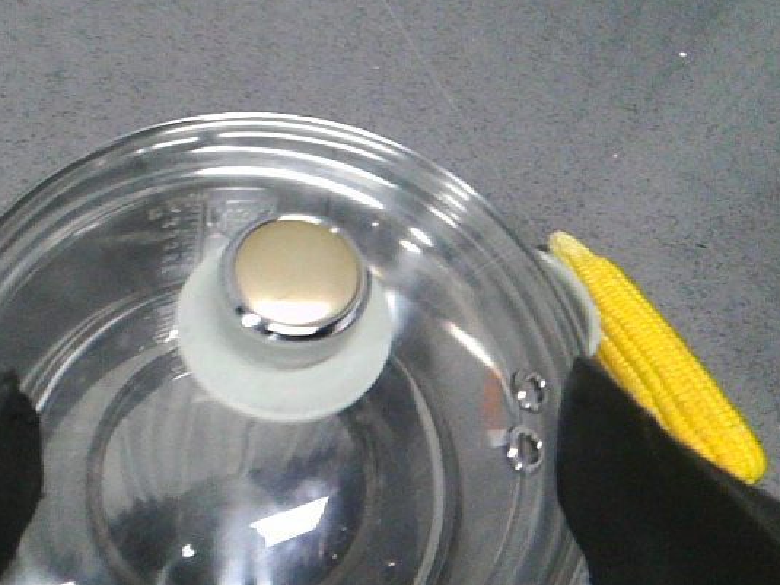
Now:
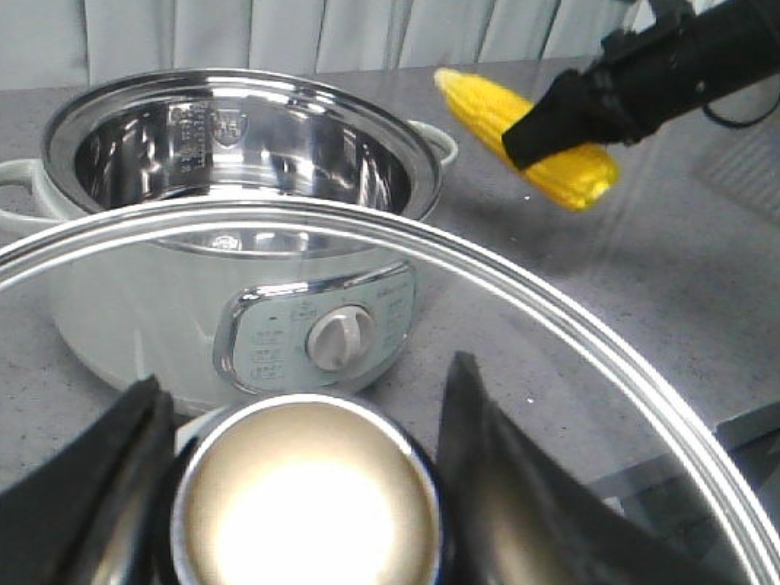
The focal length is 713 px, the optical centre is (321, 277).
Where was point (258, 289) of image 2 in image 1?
out of view
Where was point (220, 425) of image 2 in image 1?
moved
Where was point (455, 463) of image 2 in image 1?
on the gripper
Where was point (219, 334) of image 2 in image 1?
out of view
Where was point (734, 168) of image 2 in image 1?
out of view
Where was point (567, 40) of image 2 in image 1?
out of view
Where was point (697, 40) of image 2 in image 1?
out of view
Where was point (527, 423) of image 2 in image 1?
out of view
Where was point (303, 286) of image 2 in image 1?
out of view
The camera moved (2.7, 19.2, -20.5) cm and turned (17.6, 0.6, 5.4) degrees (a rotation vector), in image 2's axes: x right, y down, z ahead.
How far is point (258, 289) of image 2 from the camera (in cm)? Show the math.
Match in image 1: out of view, so can't triangulate
Depth by eye ≈ 35.1 cm
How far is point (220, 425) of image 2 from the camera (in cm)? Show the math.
Match in image 1: it moved, so can't triangulate
Depth by eye ≈ 10.4 cm
